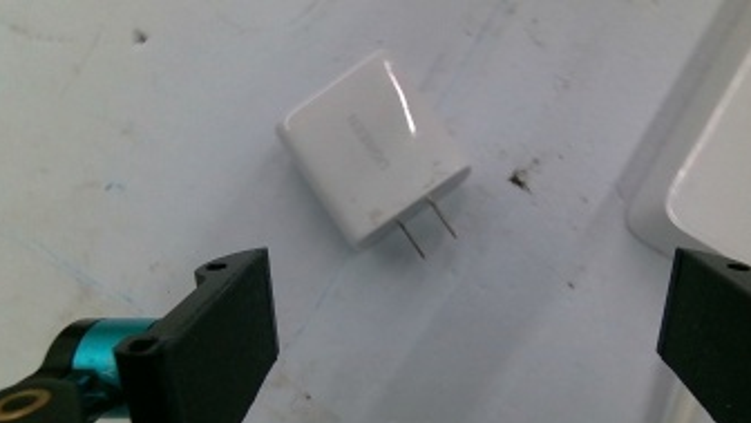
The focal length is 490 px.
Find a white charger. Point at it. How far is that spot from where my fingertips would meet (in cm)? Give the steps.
Where the fingertips would meet: pixel (466, 300), depth ~ 11.4 cm
White charger: pixel (367, 139), depth ~ 15.5 cm
Ahead = object depth - fingertip depth = 15.5 - 11.4 = 4.1 cm
Right of the fingertips ~ -2.8 cm
Down from the fingertips ~ -4.8 cm
Total distance = sqrt(ahead**2 + right**2 + down**2) = sqrt(4.1**2 + (-2.8)**2 + (-4.8)**2) = 6.9 cm
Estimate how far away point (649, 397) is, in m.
0.17
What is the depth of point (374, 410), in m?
0.18
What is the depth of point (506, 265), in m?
0.18
